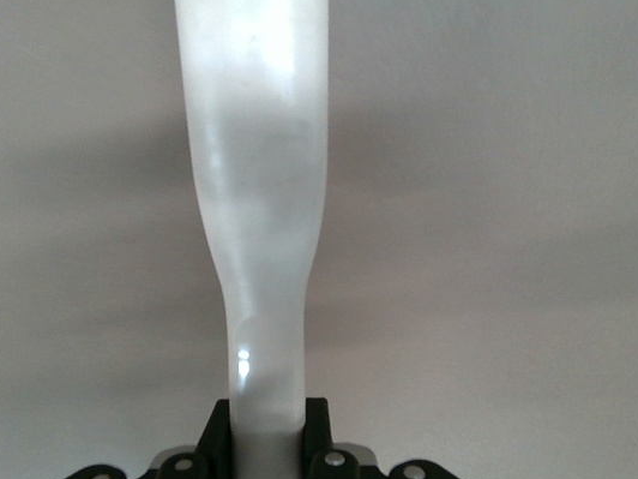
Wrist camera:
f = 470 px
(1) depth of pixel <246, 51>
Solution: 131 mm
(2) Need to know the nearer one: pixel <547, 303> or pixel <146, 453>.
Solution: pixel <547, 303>
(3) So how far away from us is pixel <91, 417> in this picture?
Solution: 284 mm
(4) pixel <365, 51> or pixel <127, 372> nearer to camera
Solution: pixel <365, 51>
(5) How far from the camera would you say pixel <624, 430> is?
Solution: 274 mm
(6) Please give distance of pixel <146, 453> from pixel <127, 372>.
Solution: 64 mm
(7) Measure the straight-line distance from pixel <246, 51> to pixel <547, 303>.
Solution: 199 mm
